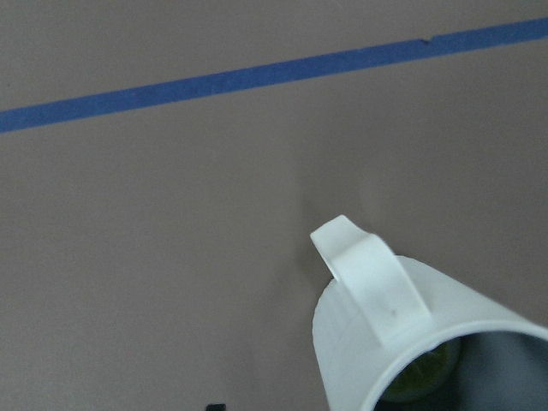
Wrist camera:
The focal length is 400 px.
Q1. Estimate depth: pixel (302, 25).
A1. 19.1 centimetres

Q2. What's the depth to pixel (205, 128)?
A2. 19.4 centimetres

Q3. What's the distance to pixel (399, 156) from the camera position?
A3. 20.0 centimetres

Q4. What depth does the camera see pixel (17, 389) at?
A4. 20.3 centimetres

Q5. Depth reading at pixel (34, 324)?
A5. 20.0 centimetres

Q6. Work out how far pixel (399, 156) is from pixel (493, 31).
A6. 7.6 centimetres

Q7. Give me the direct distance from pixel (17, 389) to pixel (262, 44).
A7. 21.3 centimetres

